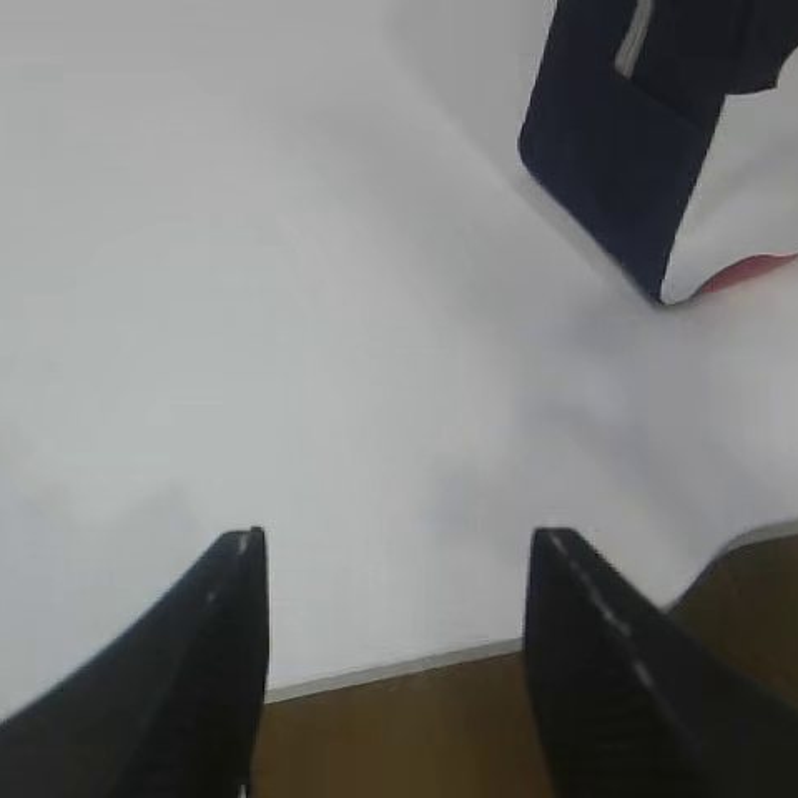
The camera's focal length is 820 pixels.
As far as I can tell, the bag seen at (720, 137) is 32.7 centimetres from the camera.
Aiming the tool tip at the bag seen at (720, 137) without moving forward requires 13.0 centimetres to the right and 4.6 centimetres up.
